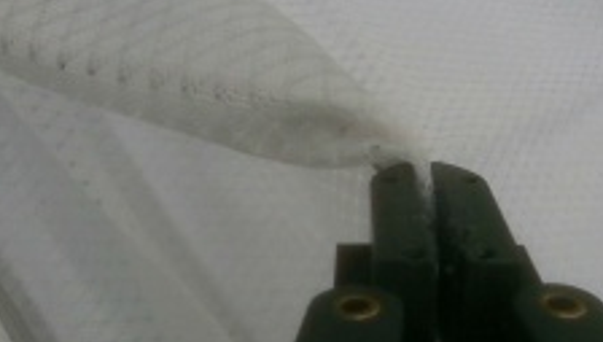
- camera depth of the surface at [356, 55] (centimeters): 25
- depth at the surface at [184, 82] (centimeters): 15
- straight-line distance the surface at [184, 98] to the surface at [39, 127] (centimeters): 7
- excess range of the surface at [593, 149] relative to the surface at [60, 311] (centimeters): 8
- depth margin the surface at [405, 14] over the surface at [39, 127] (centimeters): 7
